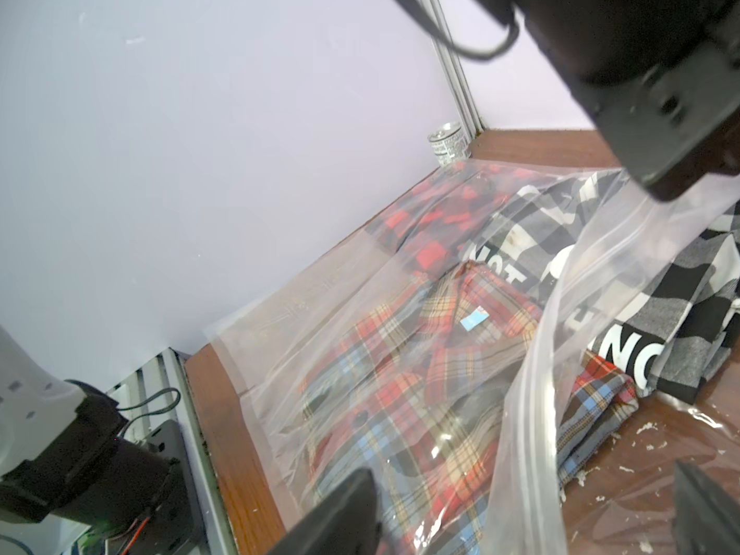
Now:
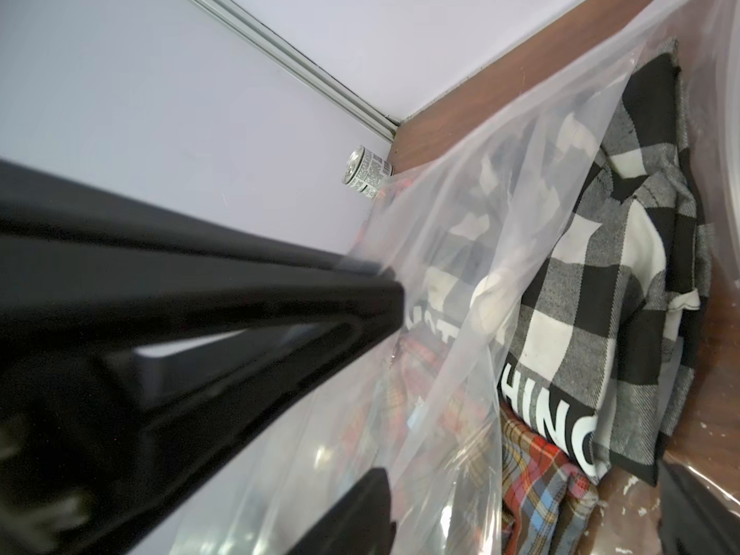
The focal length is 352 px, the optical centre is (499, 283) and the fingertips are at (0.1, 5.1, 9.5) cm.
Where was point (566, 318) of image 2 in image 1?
[645, 290]
